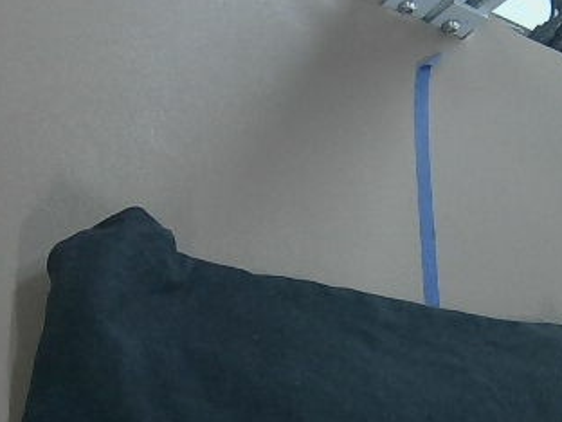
[request] Verify: pixel (332, 211) has smaller depth from the camera than pixel (517, 112). Write 1 for yes and 0 for no.
[reply] 1
[request] Can you tell how far pixel (45, 312) is from the camera, in cm? Leave out the unit.
[reply] 31.3
[request] How far does pixel (83, 9) lie from the point of view of this shot, in cm? Leave out the unit.
[reply] 38.3
[request] Distance between pixel (45, 312) and pixel (519, 339) please
Answer in cm. Leave out the unit.
[reply] 25.8
